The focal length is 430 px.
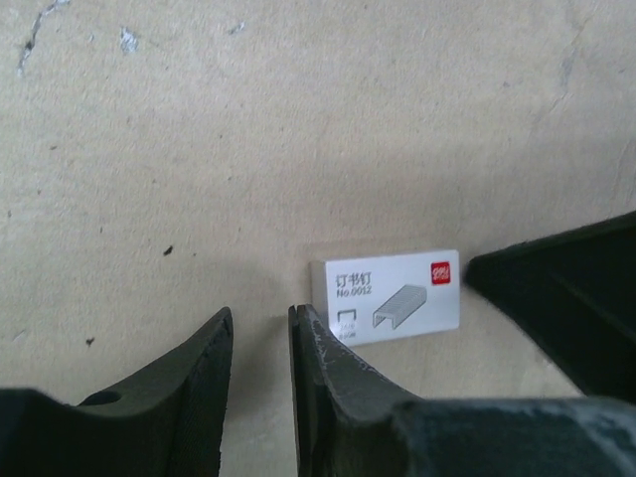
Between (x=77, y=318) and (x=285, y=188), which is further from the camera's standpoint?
(x=285, y=188)

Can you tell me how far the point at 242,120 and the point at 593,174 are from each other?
0.555 feet

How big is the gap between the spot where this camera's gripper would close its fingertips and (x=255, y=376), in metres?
0.03

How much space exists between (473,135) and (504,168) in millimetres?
21

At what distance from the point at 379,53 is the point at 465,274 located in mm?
97

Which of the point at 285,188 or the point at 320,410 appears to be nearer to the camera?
the point at 320,410

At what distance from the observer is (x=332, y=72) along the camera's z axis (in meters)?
0.16

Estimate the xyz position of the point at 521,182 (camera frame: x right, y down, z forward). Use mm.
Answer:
(89, -25, 194)

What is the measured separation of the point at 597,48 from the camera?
0.680 feet

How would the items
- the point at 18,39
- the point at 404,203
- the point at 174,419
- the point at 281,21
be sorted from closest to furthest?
the point at 174,419 → the point at 18,39 → the point at 281,21 → the point at 404,203

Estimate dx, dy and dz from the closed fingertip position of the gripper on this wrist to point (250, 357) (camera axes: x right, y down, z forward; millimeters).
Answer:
(-7, 16, 6)

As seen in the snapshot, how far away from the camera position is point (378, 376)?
8.9cm

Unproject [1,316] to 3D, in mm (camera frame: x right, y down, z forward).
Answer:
(-97, 24, 123)

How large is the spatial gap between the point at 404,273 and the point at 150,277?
89 millimetres

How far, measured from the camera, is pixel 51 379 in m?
0.13

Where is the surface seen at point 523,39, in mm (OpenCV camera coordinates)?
(89, -87, 191)

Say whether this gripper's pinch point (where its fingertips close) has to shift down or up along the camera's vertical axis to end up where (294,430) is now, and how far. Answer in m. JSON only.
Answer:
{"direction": "down", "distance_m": 0.046}

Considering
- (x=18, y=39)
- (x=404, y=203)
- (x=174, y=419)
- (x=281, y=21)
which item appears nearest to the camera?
(x=174, y=419)

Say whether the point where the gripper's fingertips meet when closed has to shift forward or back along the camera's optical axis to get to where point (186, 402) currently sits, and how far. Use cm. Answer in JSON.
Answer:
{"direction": "back", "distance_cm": 7.4}

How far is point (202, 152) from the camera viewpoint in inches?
5.63

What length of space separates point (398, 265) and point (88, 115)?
0.12 metres

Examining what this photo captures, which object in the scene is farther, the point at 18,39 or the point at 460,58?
the point at 460,58

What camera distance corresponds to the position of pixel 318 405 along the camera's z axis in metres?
0.08

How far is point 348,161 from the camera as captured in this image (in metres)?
0.16

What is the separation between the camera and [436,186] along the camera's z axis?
0.584 ft

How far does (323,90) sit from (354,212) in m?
0.05

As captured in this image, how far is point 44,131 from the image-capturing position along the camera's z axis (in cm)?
12.5
